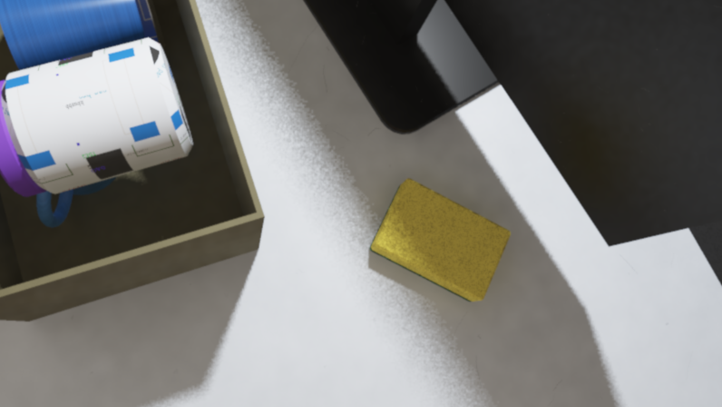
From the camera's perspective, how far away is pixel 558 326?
0.617 metres

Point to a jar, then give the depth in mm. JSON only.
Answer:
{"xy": [84, 119], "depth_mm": 399}

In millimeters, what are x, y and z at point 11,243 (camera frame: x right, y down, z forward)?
(-295, 34, 536)

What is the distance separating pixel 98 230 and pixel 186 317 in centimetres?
10.8

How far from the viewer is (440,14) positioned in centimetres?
64.9

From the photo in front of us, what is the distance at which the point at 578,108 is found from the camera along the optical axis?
1.594 feet

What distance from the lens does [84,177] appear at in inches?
16.66

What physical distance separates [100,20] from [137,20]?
26mm

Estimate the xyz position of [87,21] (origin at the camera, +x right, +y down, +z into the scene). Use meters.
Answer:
(-0.198, -0.132, 0.461)

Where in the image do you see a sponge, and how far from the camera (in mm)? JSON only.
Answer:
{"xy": [441, 241], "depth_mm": 581}

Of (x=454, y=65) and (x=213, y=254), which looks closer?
(x=213, y=254)

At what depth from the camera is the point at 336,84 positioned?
2.051 ft

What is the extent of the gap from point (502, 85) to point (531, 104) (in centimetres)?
3.5

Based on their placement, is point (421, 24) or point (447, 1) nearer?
point (447, 1)

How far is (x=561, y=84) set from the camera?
0.488 metres

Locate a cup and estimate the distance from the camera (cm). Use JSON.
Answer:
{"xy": [66, 18], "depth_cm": 45.5}

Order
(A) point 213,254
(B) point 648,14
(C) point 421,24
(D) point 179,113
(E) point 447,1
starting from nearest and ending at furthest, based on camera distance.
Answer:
(B) point 648,14, (D) point 179,113, (A) point 213,254, (E) point 447,1, (C) point 421,24

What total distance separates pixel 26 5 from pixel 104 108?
0.381 feet

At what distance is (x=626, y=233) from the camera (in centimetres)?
51.7

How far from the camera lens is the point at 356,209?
1.982ft
